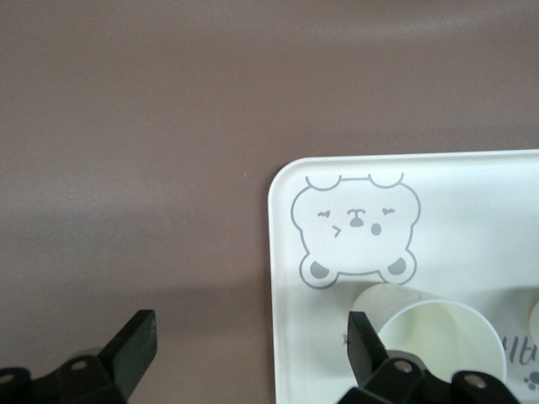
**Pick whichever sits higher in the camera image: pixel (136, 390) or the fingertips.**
The fingertips.

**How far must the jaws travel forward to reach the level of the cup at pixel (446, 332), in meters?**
0.059 meters.

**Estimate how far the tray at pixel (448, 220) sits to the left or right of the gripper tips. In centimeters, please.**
Right by 15.1 centimeters.

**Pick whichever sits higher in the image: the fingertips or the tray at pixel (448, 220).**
The tray at pixel (448, 220).

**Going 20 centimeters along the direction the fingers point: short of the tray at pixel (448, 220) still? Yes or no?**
No.

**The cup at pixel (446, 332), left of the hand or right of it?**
Right.

